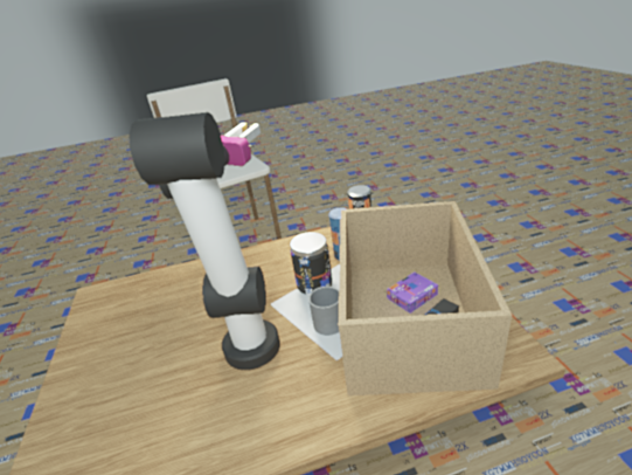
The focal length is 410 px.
camera range gap point (292, 210) over the mug near (325, 315) ... 192 cm.
camera-nearest of the jar near (311, 262) and point (493, 312) ... Point (493, 312).
point (469, 424) minus point (453, 316) depth ... 66 cm.
